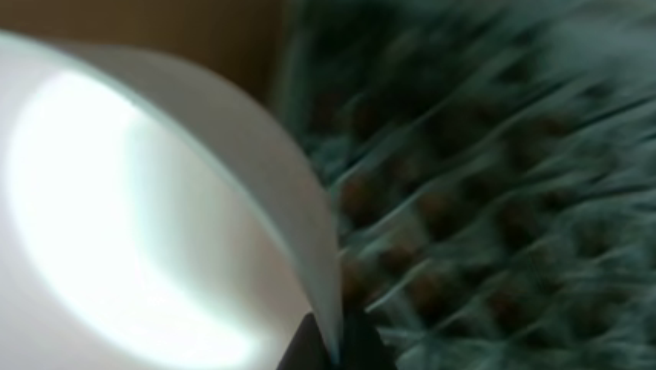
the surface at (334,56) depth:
32.9 cm
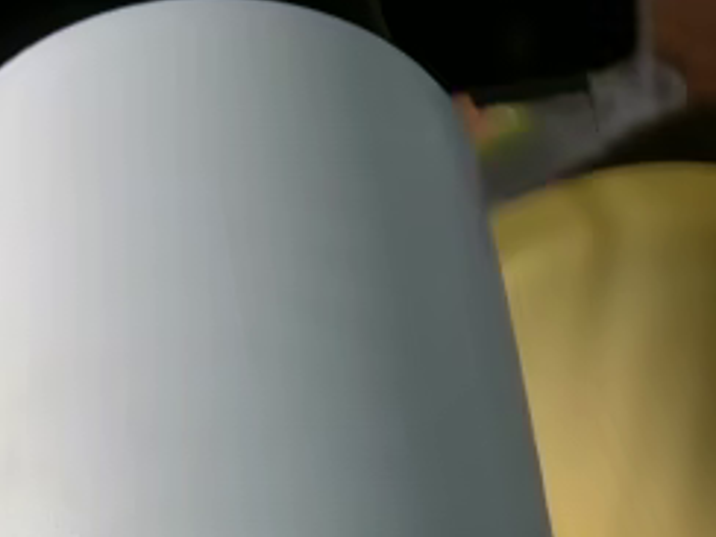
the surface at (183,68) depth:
9.8 cm
